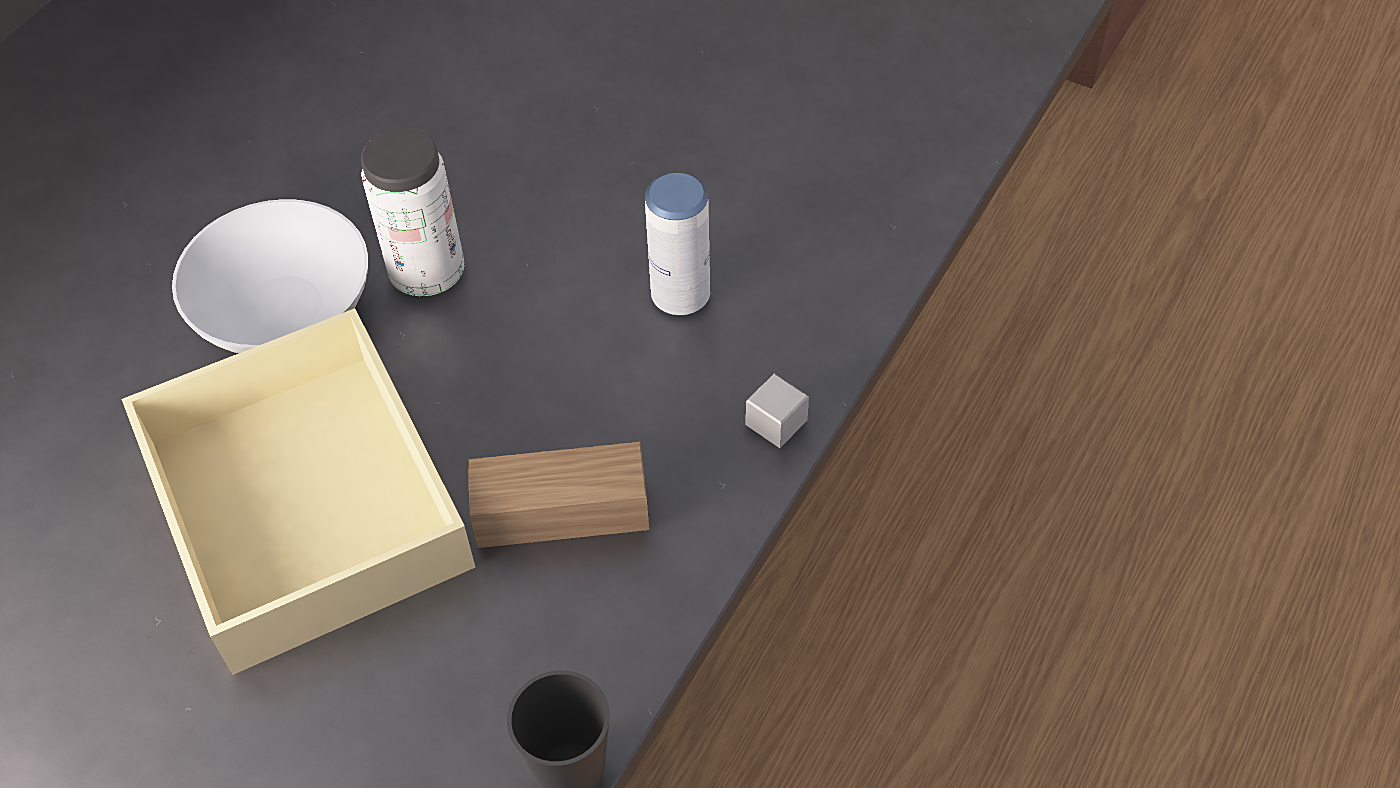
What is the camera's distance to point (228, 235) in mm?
1427

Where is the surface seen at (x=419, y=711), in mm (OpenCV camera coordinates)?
(-211, 239, 1189)

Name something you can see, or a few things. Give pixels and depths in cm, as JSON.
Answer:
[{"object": "bin", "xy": [296, 489], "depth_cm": 130.4}]

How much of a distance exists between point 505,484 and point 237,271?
37.2 cm

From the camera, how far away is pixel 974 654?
1.876 m

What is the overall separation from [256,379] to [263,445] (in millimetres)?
56

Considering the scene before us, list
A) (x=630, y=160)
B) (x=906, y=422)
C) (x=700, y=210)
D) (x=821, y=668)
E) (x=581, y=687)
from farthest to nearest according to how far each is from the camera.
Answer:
(x=906, y=422) > (x=821, y=668) > (x=630, y=160) > (x=700, y=210) > (x=581, y=687)

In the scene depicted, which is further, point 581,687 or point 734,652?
point 734,652

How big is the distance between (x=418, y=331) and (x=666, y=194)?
0.264 meters

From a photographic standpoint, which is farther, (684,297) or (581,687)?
(684,297)

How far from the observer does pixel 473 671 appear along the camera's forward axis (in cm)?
120.8

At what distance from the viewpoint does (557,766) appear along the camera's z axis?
106.0cm

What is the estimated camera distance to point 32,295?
1.435 m

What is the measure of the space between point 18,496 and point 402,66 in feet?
1.886

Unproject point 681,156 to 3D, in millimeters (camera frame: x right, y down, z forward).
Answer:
(-18, -229, 1524)

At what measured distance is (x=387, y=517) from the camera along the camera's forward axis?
50.64 inches

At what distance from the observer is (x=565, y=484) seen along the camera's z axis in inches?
49.00

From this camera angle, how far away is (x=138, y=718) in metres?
1.190
